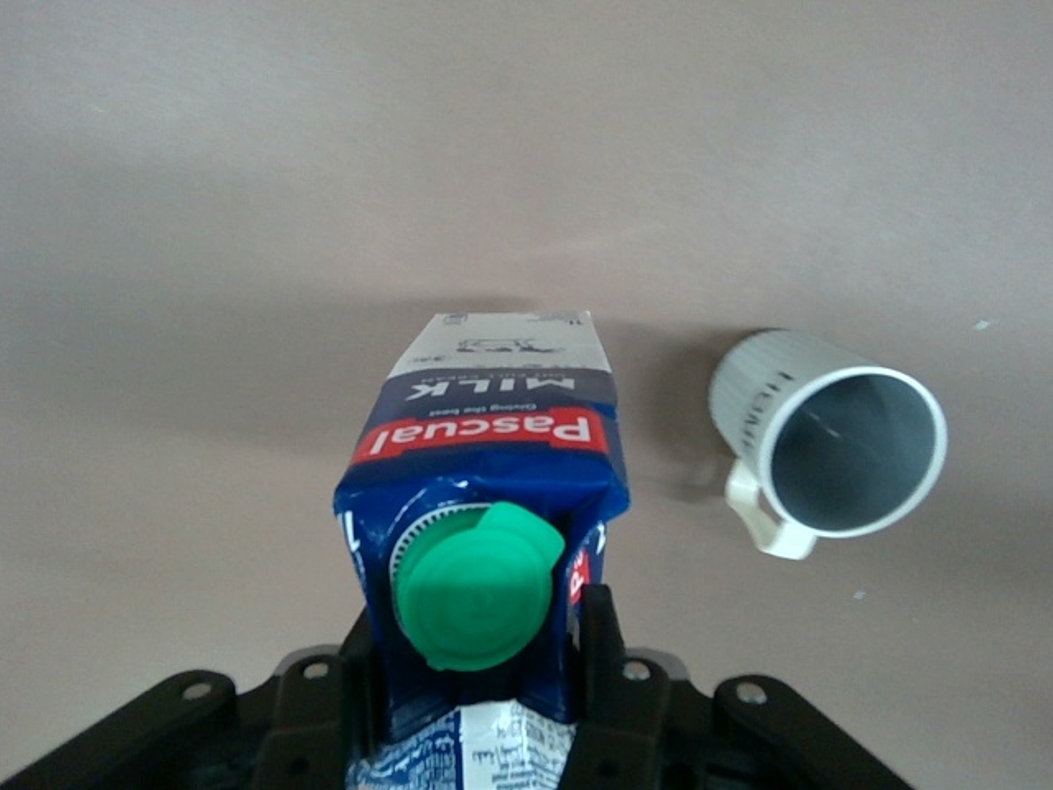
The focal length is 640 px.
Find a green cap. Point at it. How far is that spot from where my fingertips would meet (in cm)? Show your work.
Where the fingertips would meet: at (491, 643), depth ≈ 16.4 cm
Green cap: at (473, 576), depth ≈ 12.0 cm
Forward = object depth - fingertip depth = 12.0 - 16.4 = -4.4 cm
Right of the fingertips ≈ -0.1 cm
Down from the fingertips ≈ -2.9 cm
Straight-line distance = √(forward² + right² + down²) = √((-4.4)² + (-0.1)² + (-2.9)²) = 5.3 cm
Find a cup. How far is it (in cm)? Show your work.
Pixel: (867, 460)
Opposite edges: (788, 331), (863, 533)
Span in pixels = √((863 - 788)² + (533 - 331)²) = 215 px
True span ≈ 11.1 cm
Depth = focal length × true span / span in pixels = 640 × 11.1 / 215 = 33.0 cm
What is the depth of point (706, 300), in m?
0.355
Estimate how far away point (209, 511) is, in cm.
39.1
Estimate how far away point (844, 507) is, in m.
0.305
